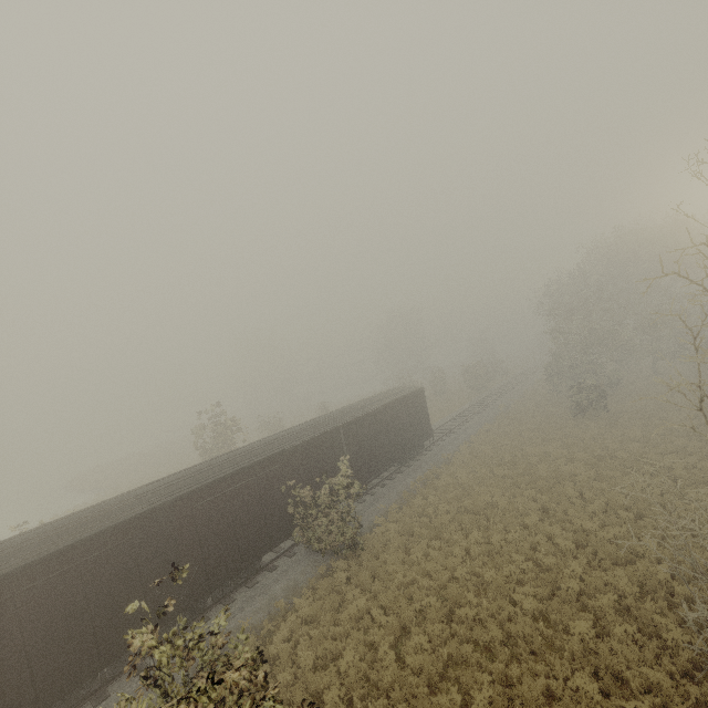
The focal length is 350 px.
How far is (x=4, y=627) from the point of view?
8.59 metres

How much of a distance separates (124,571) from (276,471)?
19.4 ft

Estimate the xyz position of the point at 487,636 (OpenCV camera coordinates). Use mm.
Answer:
(3739, 7928, 9930)

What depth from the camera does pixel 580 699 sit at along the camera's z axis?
8.11 meters

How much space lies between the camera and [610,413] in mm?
27016

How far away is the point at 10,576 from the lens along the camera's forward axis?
875cm

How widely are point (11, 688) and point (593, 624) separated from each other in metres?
15.1

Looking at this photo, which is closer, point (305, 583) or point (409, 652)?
point (409, 652)

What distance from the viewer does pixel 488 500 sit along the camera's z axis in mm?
17531

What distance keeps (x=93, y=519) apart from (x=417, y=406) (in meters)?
18.5

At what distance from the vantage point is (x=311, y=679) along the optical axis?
384 inches

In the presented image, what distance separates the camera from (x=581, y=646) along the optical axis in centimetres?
918

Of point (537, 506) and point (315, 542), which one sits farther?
point (537, 506)

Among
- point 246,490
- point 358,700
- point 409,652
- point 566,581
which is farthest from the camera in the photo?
point 246,490

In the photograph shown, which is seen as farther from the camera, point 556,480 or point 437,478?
point 437,478

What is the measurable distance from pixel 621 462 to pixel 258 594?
19078mm

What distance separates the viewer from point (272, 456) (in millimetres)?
15016

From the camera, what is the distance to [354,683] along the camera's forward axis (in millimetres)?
9383

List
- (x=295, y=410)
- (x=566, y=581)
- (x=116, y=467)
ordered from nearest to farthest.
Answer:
(x=566, y=581) < (x=116, y=467) < (x=295, y=410)

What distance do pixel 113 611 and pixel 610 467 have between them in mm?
21811

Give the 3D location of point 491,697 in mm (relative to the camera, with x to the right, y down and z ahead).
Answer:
(3365, 8392, 8648)
